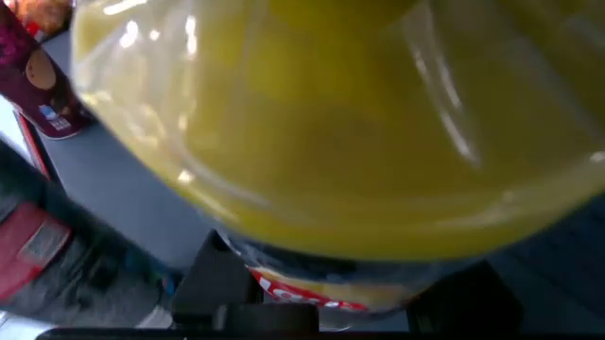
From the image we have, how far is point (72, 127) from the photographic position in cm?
39.1

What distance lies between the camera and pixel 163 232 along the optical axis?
310mm

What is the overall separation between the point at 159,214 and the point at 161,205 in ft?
0.039

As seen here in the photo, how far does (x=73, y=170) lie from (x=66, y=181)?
0.017 meters

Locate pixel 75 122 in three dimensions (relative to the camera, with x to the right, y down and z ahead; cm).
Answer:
(-28.3, -6.2, 39.0)

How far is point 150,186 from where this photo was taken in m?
0.346

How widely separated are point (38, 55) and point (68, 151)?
11.4cm

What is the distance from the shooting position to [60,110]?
0.371 meters

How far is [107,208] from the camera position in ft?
1.085

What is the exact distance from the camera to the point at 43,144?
0.396 m

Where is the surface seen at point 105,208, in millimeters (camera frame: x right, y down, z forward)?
(-207, 40, 331)

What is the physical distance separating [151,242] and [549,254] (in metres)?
0.355

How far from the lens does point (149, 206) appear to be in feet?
1.084

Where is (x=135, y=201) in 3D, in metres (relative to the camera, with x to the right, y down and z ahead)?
(-0.177, 0.033, 0.335)

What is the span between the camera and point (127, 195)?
34.2cm

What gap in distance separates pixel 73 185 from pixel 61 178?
0.068ft

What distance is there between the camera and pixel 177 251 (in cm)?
29.6
